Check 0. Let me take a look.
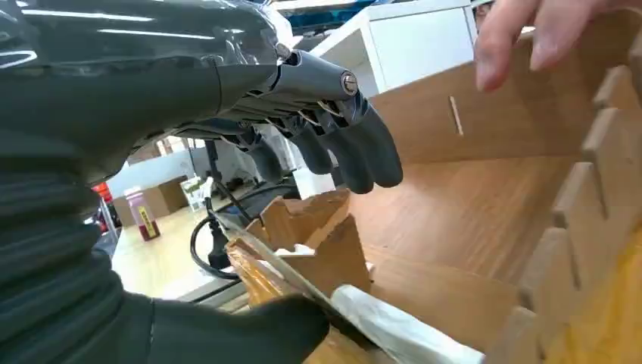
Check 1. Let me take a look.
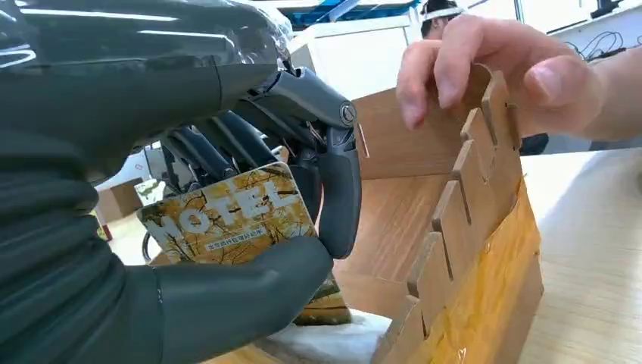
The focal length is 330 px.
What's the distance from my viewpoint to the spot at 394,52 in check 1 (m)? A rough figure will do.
0.48 m
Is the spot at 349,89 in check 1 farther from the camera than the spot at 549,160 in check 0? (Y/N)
Y
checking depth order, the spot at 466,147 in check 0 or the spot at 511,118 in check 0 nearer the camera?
the spot at 511,118 in check 0
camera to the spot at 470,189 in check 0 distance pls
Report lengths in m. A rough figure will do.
0.19 m
